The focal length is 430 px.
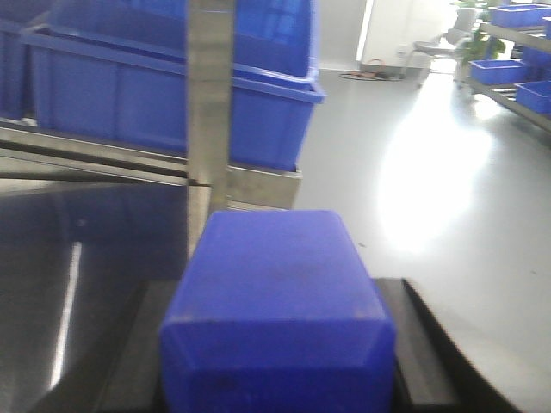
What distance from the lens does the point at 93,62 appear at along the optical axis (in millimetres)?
646

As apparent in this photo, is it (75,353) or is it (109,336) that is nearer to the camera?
(109,336)

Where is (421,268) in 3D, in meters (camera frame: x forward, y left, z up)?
(1.698, -0.576, -0.302)

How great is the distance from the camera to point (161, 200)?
618 millimetres

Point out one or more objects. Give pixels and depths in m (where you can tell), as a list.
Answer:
- chair [427,47]
- pale grey floor [448,171]: 2.484 m
- distant rack [525,39]
- dark cable [370,77]

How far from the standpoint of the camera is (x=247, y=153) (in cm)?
72.4

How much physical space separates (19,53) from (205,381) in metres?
0.776

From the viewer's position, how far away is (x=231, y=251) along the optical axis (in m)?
0.098

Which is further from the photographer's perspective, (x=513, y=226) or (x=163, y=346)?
(x=513, y=226)

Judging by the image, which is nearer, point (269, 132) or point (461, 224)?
point (269, 132)

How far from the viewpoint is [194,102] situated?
61.2 centimetres

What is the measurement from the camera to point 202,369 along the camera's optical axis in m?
0.068

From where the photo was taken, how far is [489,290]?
5.301 feet

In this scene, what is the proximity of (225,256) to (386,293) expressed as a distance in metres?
0.039

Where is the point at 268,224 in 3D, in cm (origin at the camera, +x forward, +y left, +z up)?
(11.1, 0.2, -0.8)

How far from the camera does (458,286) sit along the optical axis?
5.331 ft

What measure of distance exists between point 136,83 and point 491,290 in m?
1.499

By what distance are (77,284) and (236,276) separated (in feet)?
1.374
